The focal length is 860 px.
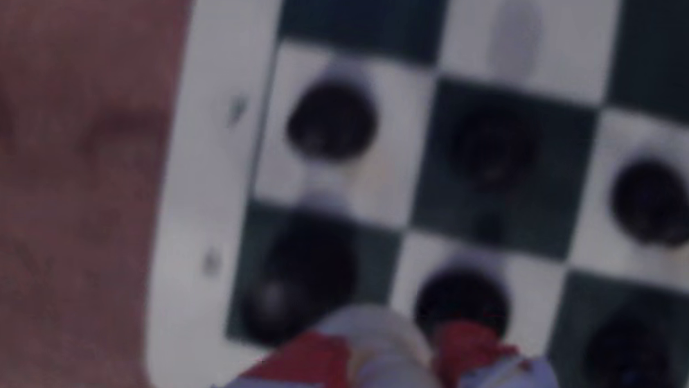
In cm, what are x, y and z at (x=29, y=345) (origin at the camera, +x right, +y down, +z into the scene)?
(-8.4, 4.1, 21.1)

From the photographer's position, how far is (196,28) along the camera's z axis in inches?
7.62

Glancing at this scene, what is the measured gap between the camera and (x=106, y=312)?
0.676 ft

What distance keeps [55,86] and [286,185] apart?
65mm

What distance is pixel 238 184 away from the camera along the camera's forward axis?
0.642 feet

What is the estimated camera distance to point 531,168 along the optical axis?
181 mm

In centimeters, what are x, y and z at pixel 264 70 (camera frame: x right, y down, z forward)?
(-1.8, -2.8, 19.2)

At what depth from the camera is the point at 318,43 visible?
18.9 centimetres

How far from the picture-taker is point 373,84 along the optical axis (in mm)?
188

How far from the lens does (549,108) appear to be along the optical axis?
0.596 ft

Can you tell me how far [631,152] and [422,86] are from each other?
0.049 metres

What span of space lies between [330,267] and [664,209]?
0.239ft

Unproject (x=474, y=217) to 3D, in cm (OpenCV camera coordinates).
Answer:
(2.8, 0.5, 18.7)

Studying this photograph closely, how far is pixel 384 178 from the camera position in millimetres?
189

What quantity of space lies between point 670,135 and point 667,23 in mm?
25

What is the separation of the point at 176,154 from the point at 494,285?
0.079 metres

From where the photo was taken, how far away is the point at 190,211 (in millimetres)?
198

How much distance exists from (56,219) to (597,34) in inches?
5.40
